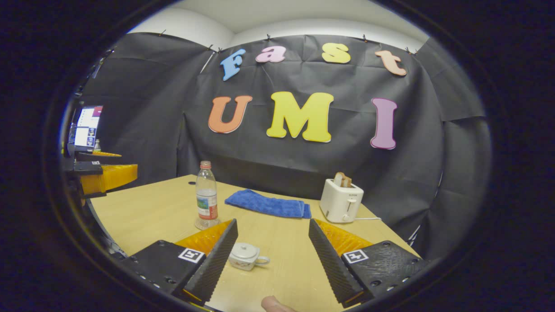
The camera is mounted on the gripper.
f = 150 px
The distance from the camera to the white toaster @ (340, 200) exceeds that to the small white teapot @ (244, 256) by twenty-eight centimetres.
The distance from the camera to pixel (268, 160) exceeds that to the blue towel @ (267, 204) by twenty-two centimetres.
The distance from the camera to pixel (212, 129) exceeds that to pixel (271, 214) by thirty-nine centimetres.
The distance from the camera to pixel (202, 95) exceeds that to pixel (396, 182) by thirty-seven centimetres.
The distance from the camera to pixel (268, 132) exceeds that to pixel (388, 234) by forty-eight centimetres.
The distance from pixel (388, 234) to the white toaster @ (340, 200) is twenty-eight centimetres.
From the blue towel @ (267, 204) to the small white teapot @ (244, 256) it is forty centimetres.
